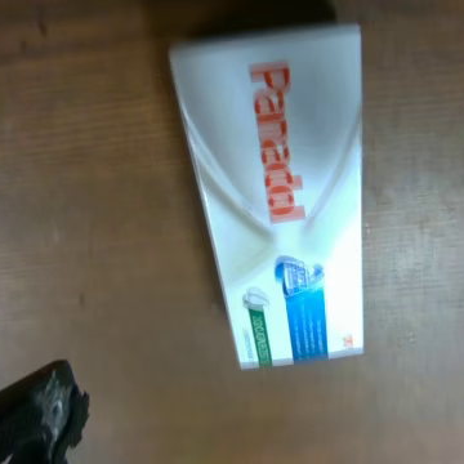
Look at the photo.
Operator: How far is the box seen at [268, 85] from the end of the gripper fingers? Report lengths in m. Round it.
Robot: 0.08
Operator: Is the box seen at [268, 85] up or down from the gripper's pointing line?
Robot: up
